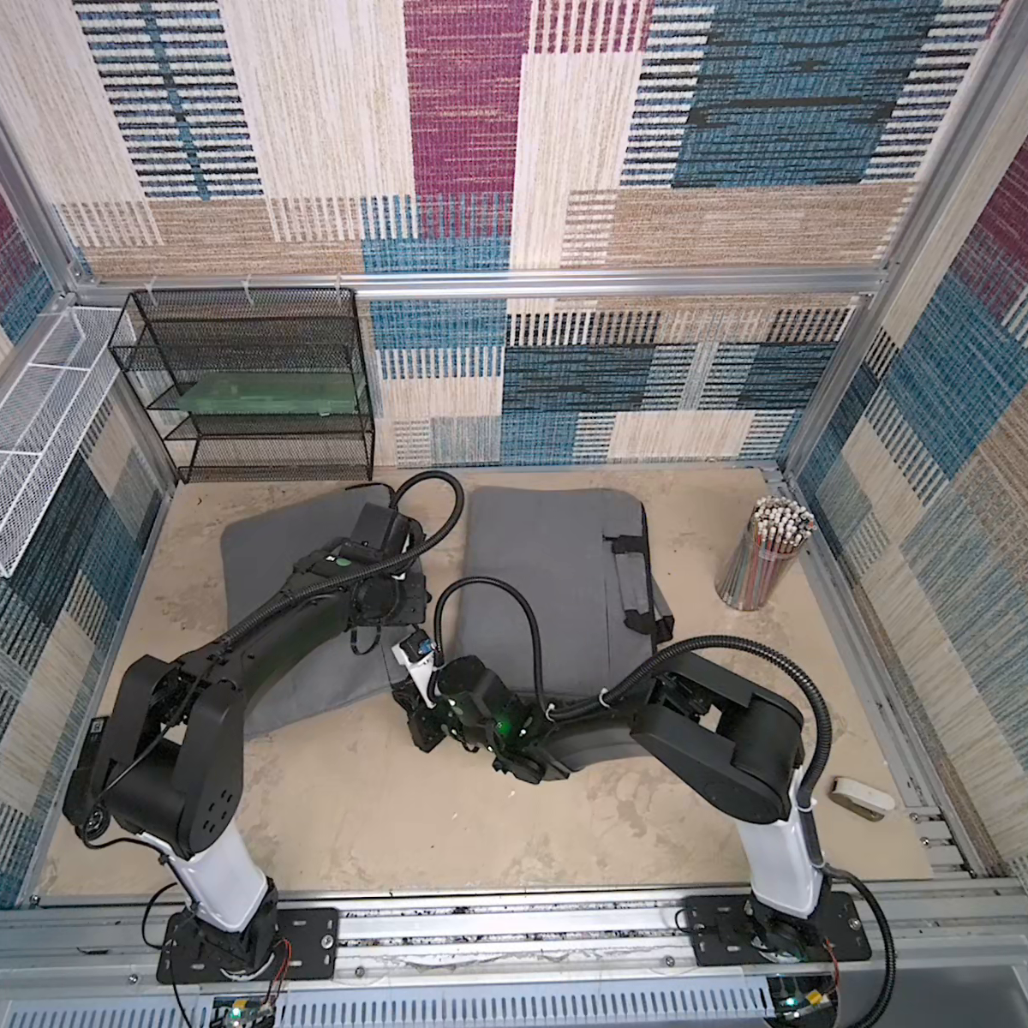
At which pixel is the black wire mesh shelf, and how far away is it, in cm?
(243, 384), 99.6 cm
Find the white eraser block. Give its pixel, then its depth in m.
(868, 802), 0.817 m
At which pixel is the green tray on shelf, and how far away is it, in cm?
(274, 395), 95.1 cm
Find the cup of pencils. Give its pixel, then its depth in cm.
(777, 528), 90.0 cm
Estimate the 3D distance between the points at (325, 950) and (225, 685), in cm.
44.2
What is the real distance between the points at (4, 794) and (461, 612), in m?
0.638
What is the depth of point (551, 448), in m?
1.245
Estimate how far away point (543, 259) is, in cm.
95.4
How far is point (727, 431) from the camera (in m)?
1.220
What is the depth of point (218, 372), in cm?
109.9
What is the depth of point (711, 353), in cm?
109.0
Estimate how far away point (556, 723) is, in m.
0.675
